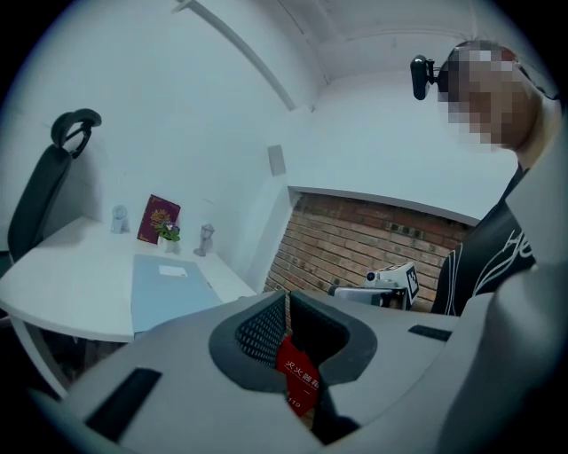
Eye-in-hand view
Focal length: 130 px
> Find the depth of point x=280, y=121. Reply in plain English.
Point x=280, y=121 sits 93.7 cm from the camera.
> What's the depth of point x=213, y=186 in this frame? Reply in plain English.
The camera is separated from point x=213, y=186 by 72.8 cm.
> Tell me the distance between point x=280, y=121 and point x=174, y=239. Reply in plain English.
The Euclidean distance from point x=280, y=121 to point x=174, y=239 measures 111.7 cm.
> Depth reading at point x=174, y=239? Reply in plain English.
Measured from the camera, point x=174, y=239 is 50.3 cm away.
